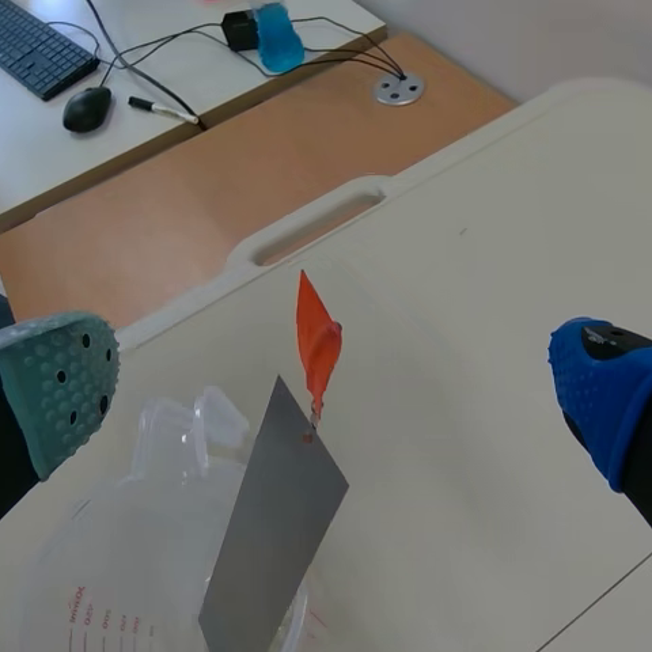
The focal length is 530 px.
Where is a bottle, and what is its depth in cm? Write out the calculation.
Pixel: (280, 46)
Edge pixels: (258, 38), (295, 32)
Span in the image = sqrt((295 - 258)^2 + (38 - 32)^2) = 37 px
Real span: about 5.7 cm
Distance from the camera = focal length * real span / span in the image = 530 * 5.7 / 37 = 81.6 cm
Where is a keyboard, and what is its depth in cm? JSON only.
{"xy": [41, 57], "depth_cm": 88.6}
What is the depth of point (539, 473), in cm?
26.0
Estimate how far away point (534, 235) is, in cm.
33.5
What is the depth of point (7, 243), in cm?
70.1
